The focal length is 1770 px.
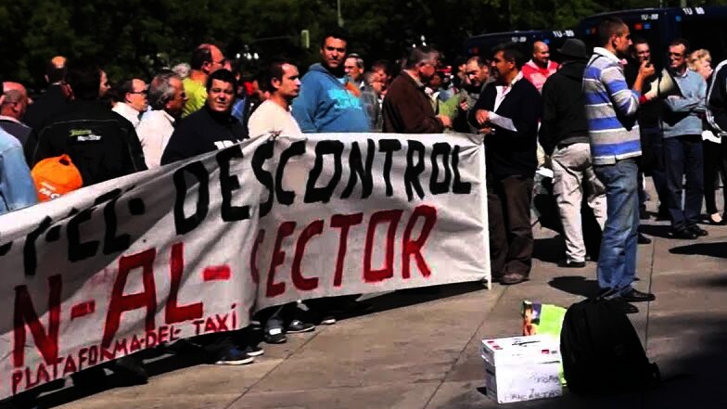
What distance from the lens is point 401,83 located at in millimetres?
13522

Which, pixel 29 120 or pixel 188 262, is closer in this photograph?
pixel 188 262

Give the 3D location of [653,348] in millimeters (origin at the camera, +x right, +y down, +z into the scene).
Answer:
(1641, 815, 9973)

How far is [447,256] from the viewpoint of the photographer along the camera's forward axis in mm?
12939

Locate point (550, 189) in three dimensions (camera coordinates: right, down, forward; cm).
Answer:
(157, -12, 1482)

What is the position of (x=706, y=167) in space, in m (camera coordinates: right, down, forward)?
(3.35, -0.36, 17.17)

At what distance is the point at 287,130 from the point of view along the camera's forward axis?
1171 cm

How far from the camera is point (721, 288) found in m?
12.3

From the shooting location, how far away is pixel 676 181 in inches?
641

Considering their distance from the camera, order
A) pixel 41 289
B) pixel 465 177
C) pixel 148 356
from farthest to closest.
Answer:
pixel 465 177 > pixel 148 356 > pixel 41 289

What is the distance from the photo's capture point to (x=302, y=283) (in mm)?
11543

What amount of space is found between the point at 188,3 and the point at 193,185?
5691cm

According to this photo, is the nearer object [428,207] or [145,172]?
[145,172]

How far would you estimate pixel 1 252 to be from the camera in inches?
352

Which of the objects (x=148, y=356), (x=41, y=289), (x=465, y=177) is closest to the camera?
(x=41, y=289)

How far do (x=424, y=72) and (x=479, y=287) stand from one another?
5.62 ft

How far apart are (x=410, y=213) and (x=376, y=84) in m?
4.60

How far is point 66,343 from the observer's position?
9.46 meters

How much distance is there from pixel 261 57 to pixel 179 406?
68.0 meters

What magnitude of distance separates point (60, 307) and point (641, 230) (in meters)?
8.59

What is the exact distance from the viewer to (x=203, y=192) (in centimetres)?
1056

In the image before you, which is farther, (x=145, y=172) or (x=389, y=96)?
(x=389, y=96)

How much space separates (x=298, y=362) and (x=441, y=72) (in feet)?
55.3
